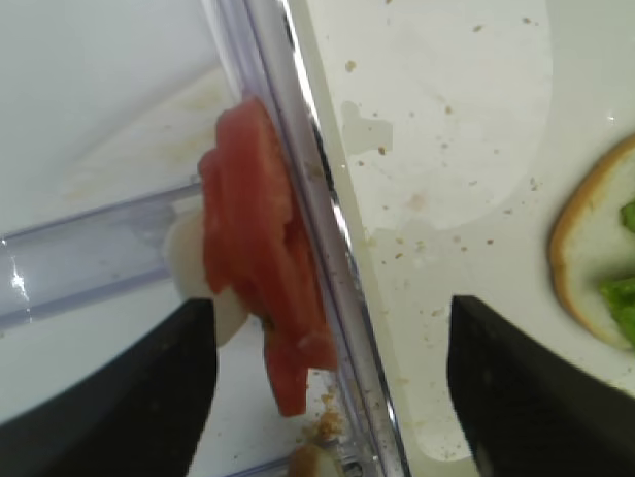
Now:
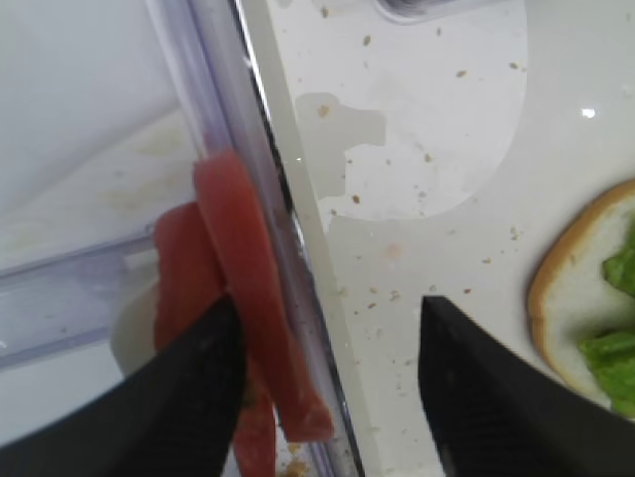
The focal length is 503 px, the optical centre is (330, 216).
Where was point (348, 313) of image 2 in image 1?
[377, 263]
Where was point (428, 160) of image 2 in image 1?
[449, 112]
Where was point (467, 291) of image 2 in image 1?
[490, 242]
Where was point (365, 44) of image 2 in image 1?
[387, 3]
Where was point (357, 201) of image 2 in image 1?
[382, 153]
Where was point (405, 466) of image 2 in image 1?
[434, 419]
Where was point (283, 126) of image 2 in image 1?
[314, 80]
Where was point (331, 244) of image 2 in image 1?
[359, 194]
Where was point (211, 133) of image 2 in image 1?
[249, 89]
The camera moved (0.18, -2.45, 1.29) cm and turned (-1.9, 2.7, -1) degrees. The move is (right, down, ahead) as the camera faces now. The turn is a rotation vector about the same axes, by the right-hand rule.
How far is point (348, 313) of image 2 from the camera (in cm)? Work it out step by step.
Match in image 1: (377, 263)
Lens distortion: small
Without the rotation = (377, 263) rotated by (1.9, -2.7, 1) degrees = (352, 247)
Disparity in y = 247 − 313 = -66 px
Pixels from centre = 247 − 216 = 31 px
Depth = (focal length × move down − pixels from centre × move ahead) ÷ disparity = (503 × (-2.45) − 31 × 1.29) ÷ (-66) = (-1232.35 − 39.99) ÷ (-66) = -1272.34 ÷ (-66) = 19.3 cm
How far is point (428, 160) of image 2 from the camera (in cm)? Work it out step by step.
Match in image 1: (449, 112)
Lens distortion: small
Without the rotation = (449, 112) rotated by (1.9, -2.7, 1) degrees = (427, 98)
Disparity in y = 98 − 160 = -62 px
Pixels from centre = 98 − 216 = -118 px
Depth = (focal length × move down − pixels from centre × move ahead) ÷ disparity = (503 × (-2.45) − (-118) × 1.29) ÷ (-62) = (-1232.35 − (-152.22)) ÷ (-62) = -1080.13 ÷ (-62) = 17.4 cm
